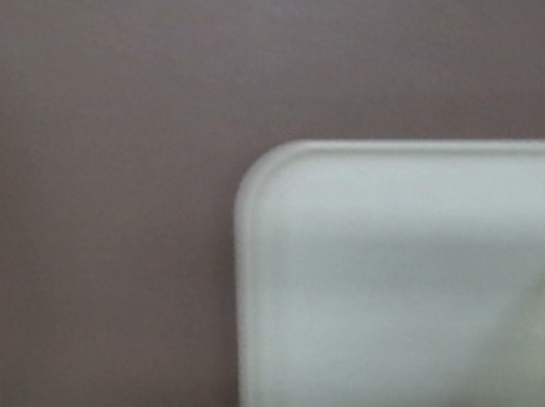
[INFO] camera depth of point (533,405) (cm): 36.4
[INFO] point (324,80) depth estimate (cm): 36.1
[INFO] distance between point (126,54) and point (324,80) (cm): 9.1
[INFO] point (126,54) range from camera (cm): 37.2
[INFO] distance from camera to point (142,39) (cm): 37.0
[INFO] spatial distance point (13,279) to point (533,405) (cm): 26.0
[INFO] camera-to-point (60,342) distance (cm): 39.4
